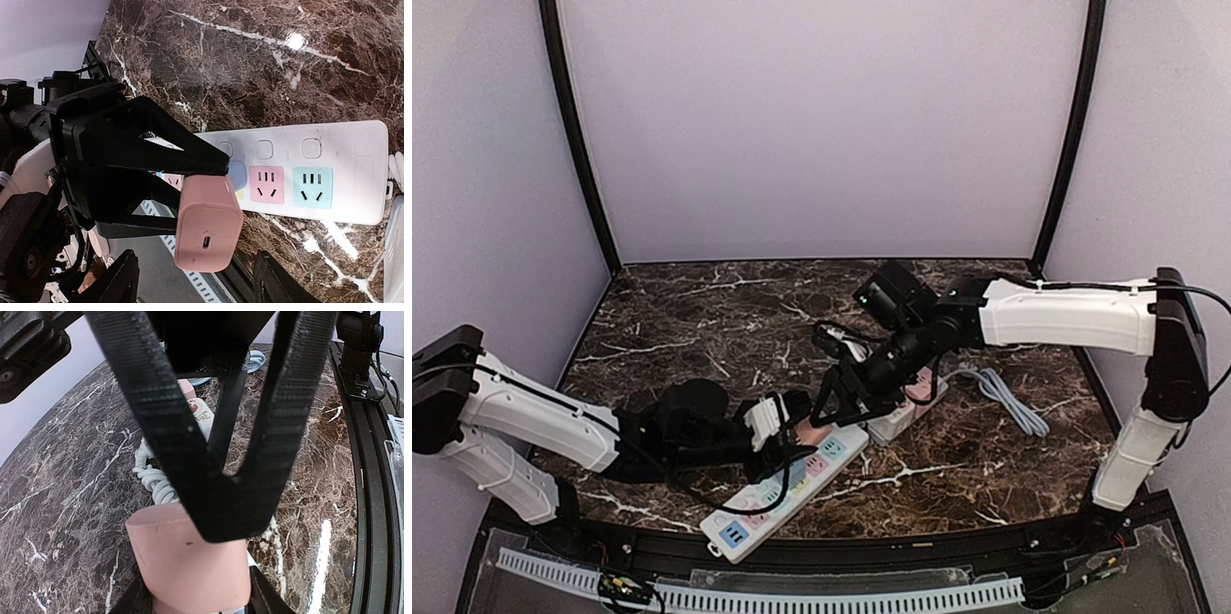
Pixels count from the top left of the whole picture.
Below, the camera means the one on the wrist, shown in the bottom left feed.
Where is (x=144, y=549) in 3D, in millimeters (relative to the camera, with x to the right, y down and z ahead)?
(-18, 29, 69)

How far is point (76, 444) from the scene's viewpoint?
0.36 meters

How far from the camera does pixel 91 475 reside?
11.79 inches

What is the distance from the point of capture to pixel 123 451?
0.32 m

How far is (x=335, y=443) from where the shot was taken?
9.79 inches

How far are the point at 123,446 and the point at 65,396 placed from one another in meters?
0.39

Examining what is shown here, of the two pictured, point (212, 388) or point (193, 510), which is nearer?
point (193, 510)

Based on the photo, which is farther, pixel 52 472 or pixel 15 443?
pixel 15 443

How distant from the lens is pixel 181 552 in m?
0.07

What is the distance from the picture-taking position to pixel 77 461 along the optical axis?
0.33 metres

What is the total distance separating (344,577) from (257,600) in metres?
0.15

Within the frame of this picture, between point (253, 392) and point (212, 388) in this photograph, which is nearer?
point (253, 392)

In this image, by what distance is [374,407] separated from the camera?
0.900 ft

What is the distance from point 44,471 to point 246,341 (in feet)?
1.30

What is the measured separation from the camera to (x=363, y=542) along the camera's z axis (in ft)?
0.54

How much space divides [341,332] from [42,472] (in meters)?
0.60

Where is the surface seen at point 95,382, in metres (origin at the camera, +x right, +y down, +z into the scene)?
(-0.289, -0.229, 0.541)
